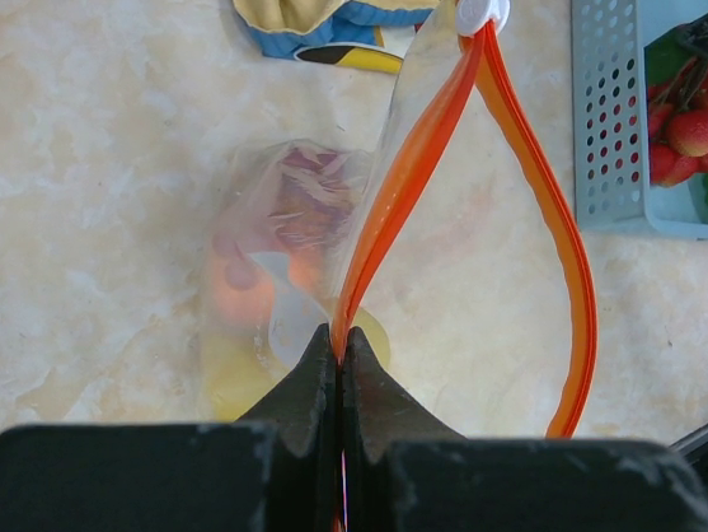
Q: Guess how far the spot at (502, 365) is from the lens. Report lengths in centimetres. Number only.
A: 41.3
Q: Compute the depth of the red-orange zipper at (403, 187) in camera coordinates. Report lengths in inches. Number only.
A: 5.2
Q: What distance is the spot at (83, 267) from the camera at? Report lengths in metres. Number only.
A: 0.327
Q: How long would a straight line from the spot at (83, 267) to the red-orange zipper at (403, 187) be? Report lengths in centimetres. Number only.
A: 27.6
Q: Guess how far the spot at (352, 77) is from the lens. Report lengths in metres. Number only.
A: 0.396
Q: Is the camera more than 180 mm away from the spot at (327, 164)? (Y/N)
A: Y
